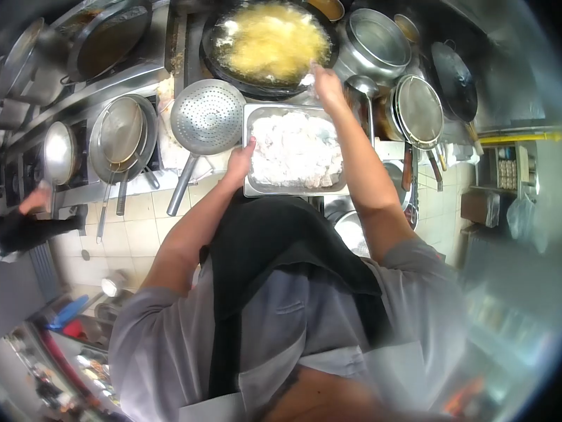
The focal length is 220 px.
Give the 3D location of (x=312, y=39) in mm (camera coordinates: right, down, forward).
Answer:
(120, -568, 548)

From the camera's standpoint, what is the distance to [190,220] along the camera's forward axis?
1.437 ft

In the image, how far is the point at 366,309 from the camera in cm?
20.8

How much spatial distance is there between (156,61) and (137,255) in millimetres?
1392

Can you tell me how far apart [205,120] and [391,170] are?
975mm

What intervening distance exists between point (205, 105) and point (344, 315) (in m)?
0.72

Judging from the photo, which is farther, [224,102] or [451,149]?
[451,149]

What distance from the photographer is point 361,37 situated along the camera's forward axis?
28.34 inches

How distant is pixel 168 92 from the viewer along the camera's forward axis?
628 millimetres

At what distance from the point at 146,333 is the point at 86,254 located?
6.046ft

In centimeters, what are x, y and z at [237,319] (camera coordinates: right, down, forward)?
(-4.4, 11.6, 20.6)

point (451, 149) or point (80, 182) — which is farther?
point (451, 149)

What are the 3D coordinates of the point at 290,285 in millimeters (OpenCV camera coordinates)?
(12, 92, 259)

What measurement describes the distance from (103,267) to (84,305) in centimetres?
39.5

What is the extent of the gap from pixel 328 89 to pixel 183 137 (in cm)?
49.3

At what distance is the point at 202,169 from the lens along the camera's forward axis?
25.96 inches

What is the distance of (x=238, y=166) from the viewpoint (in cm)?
53.8

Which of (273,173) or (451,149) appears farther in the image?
(451,149)

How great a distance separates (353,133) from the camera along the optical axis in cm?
40.7

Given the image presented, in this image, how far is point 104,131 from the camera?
555mm

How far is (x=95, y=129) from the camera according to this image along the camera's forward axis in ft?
1.76
